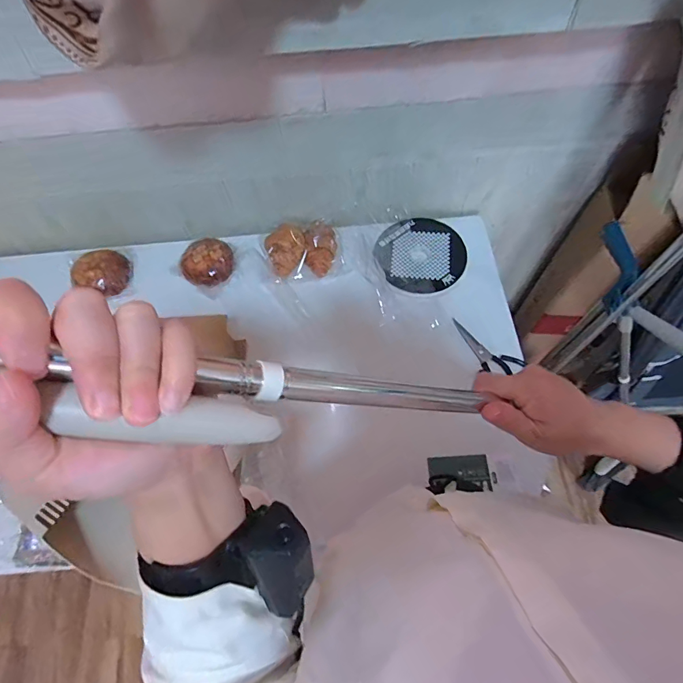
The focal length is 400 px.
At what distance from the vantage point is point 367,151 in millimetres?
705

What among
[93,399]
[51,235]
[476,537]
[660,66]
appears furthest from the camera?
[51,235]

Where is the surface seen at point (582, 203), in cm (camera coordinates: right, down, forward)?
(51.7, -29.6, 86.1)

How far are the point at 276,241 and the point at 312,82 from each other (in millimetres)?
279

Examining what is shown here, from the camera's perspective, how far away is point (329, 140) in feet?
2.22

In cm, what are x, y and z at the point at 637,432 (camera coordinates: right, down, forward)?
(23.9, 7.3, 32.7)

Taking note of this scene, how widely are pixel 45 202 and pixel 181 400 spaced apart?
83.2 centimetres

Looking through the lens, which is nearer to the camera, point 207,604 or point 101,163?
point 207,604

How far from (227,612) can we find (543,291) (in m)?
1.04

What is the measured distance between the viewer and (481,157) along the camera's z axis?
0.73 meters

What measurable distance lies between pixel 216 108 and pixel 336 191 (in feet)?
0.80

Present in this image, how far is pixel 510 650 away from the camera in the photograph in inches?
7.44

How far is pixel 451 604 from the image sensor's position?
21.8 cm

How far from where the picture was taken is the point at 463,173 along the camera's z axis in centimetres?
75.8

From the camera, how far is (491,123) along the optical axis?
66.3 centimetres

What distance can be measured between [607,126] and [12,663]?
1.91 meters

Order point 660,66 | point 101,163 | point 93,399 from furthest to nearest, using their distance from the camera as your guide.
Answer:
1. point 101,163
2. point 660,66
3. point 93,399

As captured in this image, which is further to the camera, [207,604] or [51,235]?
[51,235]

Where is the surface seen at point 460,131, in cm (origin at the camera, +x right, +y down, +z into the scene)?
(20.1, -35.4, 67.8)

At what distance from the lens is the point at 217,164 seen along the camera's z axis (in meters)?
0.72

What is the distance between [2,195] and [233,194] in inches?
16.71

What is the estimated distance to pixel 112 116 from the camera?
1.996 feet
